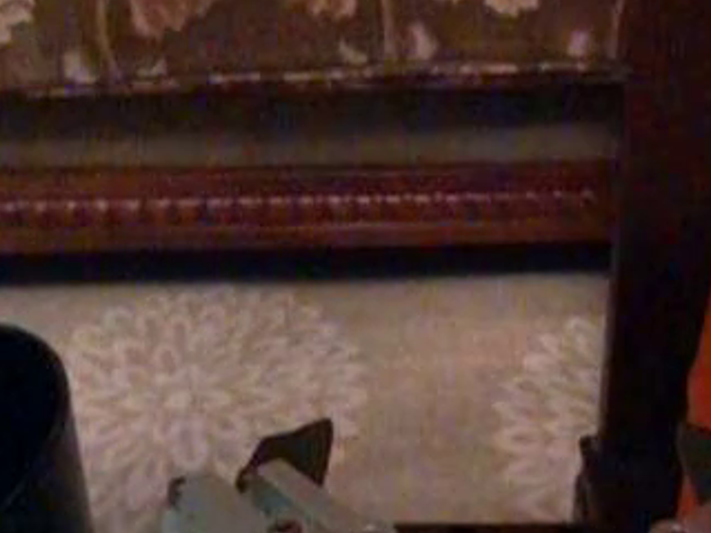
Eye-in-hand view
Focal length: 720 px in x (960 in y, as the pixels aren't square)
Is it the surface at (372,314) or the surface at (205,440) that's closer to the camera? Between the surface at (372,314) and the surface at (205,440), the lens is nearest to the surface at (205,440).
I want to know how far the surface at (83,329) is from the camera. The camera is separated from the surface at (83,329) by 41.2 in.
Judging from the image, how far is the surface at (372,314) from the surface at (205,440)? The estimated distance from the surface at (205,440) to the surface at (372,314) is 10.8 in.
